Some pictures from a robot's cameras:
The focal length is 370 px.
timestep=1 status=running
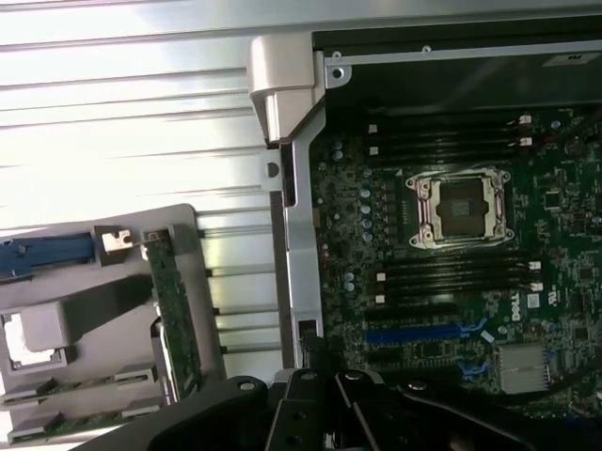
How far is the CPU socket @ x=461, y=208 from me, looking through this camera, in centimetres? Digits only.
35.1
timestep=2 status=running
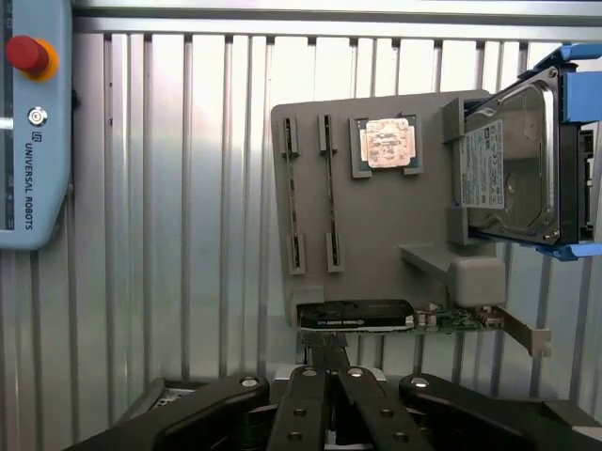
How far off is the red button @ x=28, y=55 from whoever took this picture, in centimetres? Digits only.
31.0
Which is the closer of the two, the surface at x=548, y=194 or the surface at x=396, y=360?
surface at x=548, y=194
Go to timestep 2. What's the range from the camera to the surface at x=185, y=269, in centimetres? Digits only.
37.2
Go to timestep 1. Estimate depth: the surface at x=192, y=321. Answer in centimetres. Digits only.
36.6
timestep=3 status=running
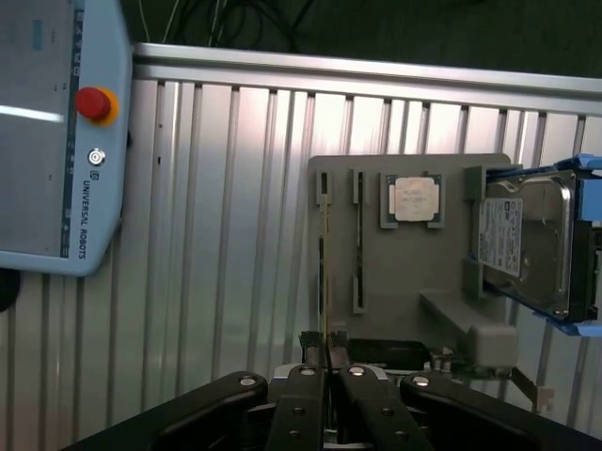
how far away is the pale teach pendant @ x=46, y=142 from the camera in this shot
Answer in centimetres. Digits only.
36.8
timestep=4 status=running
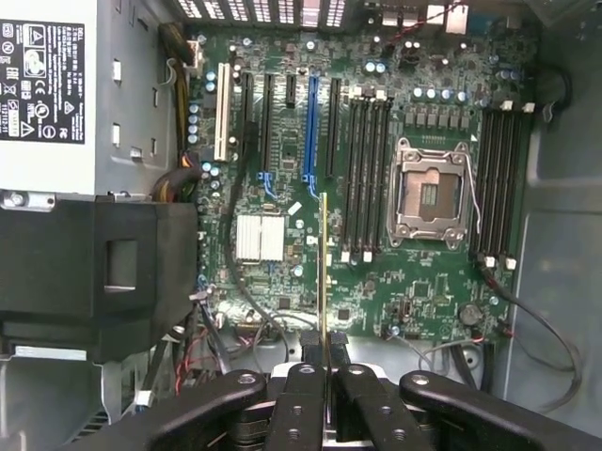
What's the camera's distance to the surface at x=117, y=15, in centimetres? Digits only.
21.9
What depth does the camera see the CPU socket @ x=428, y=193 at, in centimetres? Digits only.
35.0
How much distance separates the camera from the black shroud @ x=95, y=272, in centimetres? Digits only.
21.0
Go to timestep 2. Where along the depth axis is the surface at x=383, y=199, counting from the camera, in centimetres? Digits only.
35.2
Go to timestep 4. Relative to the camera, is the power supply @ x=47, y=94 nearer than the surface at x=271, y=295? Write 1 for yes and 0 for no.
1
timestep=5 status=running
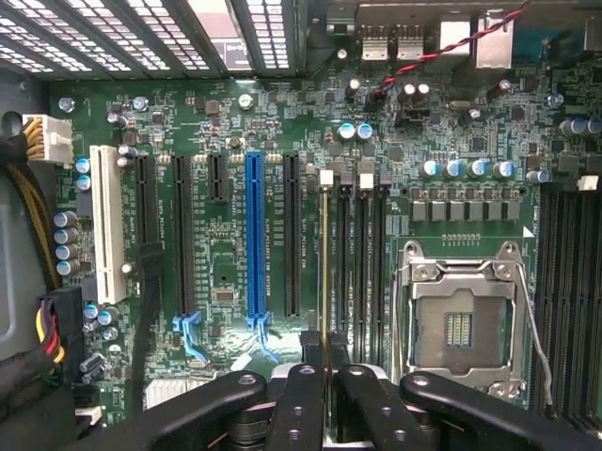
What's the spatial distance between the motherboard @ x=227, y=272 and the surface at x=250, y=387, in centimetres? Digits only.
12.1
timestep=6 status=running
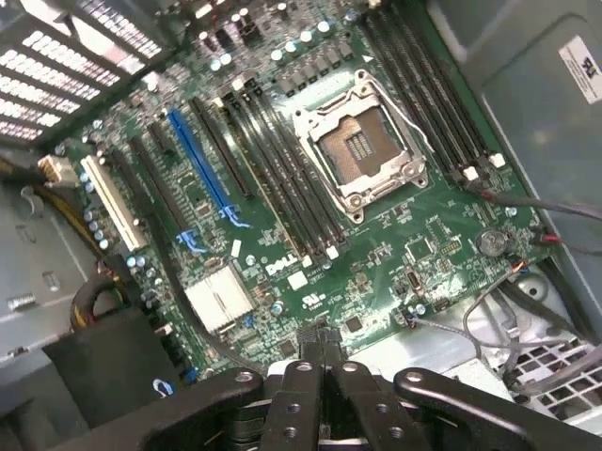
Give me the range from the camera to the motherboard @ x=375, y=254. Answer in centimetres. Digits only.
29.2
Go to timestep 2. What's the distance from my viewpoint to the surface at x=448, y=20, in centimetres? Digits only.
34.8
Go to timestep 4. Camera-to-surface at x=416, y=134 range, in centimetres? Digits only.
34.6
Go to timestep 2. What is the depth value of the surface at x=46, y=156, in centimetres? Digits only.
33.5
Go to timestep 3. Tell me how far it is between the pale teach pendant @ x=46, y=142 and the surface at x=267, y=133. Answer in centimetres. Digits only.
22.2
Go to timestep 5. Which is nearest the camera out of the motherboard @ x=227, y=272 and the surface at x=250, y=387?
surface at x=250, y=387
